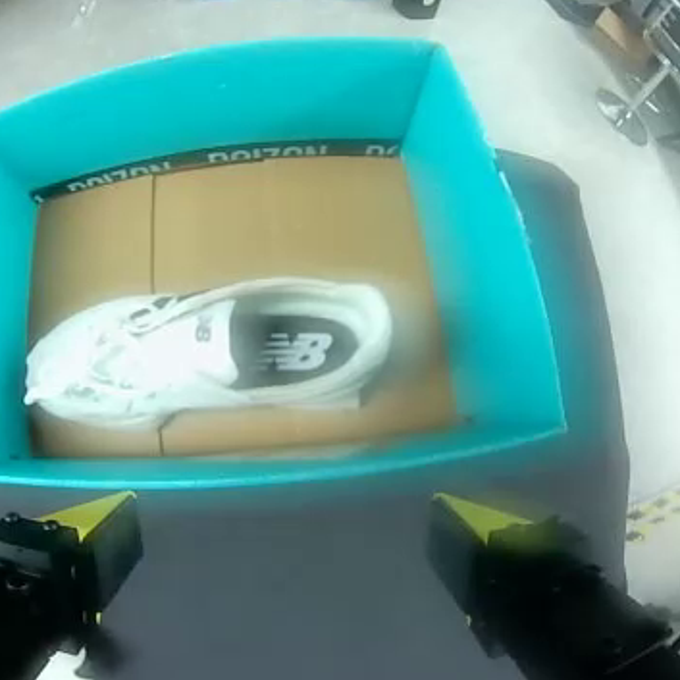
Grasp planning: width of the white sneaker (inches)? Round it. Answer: 3
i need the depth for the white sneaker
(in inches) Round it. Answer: 10
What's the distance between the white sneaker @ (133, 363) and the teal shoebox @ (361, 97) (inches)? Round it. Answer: 11
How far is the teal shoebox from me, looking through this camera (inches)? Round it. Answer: 11
